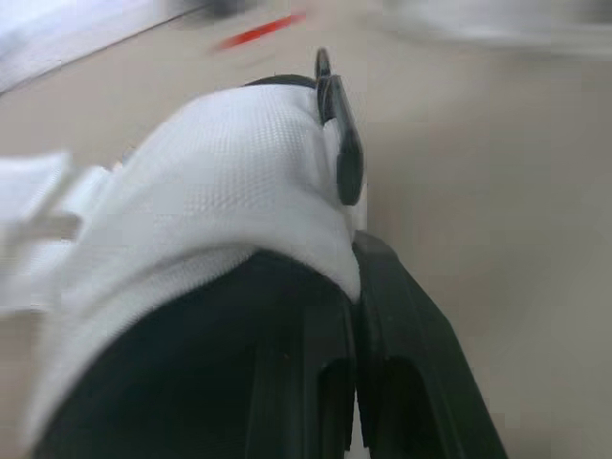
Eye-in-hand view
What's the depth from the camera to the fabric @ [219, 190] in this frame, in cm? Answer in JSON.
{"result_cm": 6.9}

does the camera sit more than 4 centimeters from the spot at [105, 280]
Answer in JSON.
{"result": true}

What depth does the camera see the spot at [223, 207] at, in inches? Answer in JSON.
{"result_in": 2.6}

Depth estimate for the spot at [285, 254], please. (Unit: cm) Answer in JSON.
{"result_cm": 6.3}

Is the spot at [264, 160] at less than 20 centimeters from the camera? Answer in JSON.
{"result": true}

